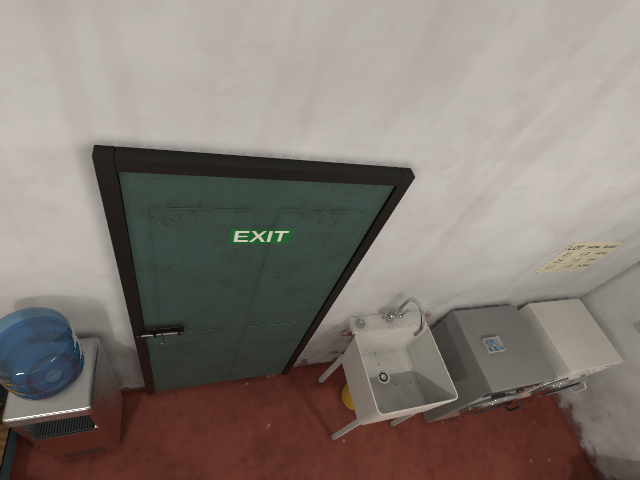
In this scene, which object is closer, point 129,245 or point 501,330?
point 129,245

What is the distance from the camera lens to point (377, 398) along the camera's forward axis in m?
2.370

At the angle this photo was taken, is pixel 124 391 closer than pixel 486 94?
No

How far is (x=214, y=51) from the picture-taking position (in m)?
0.847

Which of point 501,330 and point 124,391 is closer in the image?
point 124,391

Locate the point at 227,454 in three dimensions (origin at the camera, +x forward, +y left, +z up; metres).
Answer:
(2.413, 0.614, -1.424)

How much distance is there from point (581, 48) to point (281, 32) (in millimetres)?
902

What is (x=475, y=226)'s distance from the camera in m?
1.781

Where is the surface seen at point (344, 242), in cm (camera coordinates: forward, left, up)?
(154.9, -10.4, -1.1)

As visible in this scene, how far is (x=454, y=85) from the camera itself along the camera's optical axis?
1.081m

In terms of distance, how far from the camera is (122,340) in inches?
73.96

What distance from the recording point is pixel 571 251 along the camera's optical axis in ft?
7.583

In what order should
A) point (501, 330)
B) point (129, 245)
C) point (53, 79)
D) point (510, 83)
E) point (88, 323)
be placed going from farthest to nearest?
point (501, 330)
point (88, 323)
point (129, 245)
point (510, 83)
point (53, 79)

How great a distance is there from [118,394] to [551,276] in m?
3.007

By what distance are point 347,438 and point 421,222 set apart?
6.191 ft

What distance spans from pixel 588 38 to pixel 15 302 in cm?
217.2

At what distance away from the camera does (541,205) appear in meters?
1.766

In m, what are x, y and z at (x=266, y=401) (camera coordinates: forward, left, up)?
(2.686, 0.395, -1.193)

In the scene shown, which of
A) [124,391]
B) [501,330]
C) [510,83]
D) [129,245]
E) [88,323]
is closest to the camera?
[510,83]

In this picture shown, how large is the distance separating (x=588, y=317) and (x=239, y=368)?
2819 mm

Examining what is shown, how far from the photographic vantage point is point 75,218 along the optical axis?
1.153 meters

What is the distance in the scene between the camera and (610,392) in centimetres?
298.4

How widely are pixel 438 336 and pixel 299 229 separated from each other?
6.094ft
